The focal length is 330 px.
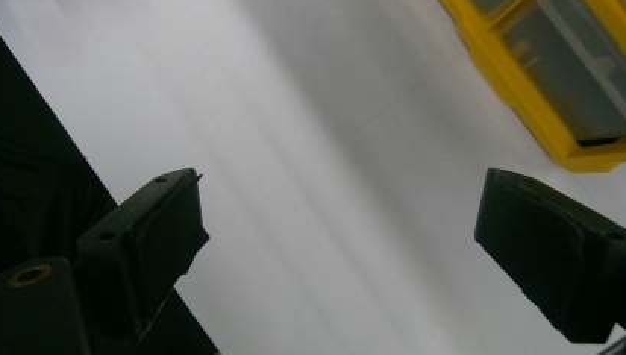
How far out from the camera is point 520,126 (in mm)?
290

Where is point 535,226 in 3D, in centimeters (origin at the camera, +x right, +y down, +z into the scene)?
(5.2, 1.1, 7.6)

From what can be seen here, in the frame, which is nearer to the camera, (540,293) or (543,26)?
(540,293)

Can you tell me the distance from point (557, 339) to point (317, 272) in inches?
8.59

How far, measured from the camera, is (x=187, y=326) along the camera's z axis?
31.4 cm

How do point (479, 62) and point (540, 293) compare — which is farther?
point (479, 62)

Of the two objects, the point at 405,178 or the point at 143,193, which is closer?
the point at 143,193

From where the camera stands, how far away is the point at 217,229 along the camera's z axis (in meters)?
0.296

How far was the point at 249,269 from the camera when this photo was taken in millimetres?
296

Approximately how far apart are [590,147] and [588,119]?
0.028 m

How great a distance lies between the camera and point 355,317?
295mm

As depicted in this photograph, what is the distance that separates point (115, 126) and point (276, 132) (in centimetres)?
14.7

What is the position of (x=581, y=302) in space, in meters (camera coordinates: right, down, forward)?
(0.054, 0.025, 0.066)

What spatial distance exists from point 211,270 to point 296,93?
0.177m

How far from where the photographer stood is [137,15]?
297 mm

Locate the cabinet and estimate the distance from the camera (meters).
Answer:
[537, 93], 0.265 meters

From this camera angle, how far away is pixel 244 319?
29.6 cm

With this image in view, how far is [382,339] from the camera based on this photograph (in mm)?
295
